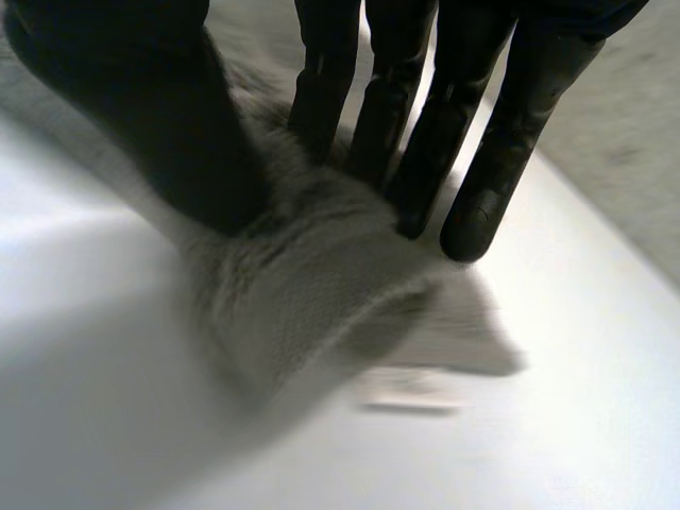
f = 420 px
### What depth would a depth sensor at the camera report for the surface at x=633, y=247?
About 56.7 centimeters.

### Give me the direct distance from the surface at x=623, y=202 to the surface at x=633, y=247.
About 6.3 centimeters.

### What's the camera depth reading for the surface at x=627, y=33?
About 53.2 centimeters.

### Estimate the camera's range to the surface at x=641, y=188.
About 55.2 centimeters.

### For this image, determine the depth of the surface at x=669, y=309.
About 49.1 centimeters.

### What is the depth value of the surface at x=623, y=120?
About 55.1 centimeters.

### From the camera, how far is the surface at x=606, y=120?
About 56.3 centimeters.

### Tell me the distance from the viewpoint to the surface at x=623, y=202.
About 56.8 centimeters.

